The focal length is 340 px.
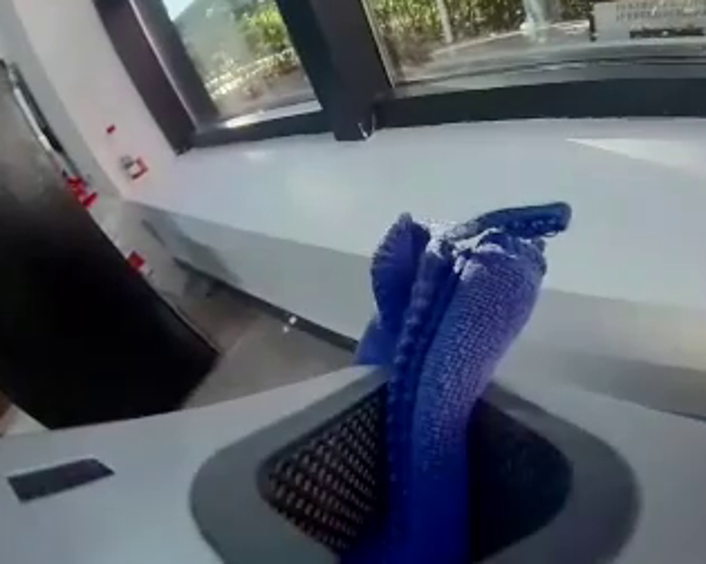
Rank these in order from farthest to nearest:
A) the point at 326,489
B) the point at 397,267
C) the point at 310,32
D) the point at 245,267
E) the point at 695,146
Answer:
the point at 245,267
the point at 310,32
the point at 695,146
the point at 397,267
the point at 326,489

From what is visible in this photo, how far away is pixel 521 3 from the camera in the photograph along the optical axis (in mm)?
338

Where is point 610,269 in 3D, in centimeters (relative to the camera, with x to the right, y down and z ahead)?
(19.5, -0.1, 21.7)

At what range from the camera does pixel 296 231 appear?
446 mm

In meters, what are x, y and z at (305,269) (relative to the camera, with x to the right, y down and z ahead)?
(-0.068, -0.017, 0.501)

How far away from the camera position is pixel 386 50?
527 mm

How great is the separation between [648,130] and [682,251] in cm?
19.8

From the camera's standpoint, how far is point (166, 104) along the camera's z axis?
3.559 feet

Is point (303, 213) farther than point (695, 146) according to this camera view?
Yes

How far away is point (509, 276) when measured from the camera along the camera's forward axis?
3.32 inches

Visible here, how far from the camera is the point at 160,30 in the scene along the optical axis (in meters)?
0.901

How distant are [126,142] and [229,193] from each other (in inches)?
28.71

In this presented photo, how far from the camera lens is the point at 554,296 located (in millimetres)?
239

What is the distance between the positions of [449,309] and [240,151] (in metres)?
0.886

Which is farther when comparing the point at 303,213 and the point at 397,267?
the point at 303,213

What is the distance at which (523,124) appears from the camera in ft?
1.290

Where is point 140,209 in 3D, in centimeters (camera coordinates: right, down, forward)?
(-66.0, -19.3, 98.4)

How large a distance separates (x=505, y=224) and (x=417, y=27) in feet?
1.833

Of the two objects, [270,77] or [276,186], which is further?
[270,77]

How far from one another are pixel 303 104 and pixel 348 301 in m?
0.495

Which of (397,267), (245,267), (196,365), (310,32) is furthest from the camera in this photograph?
(196,365)

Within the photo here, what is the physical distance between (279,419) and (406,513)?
4.6cm

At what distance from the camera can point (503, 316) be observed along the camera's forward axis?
3.33 inches
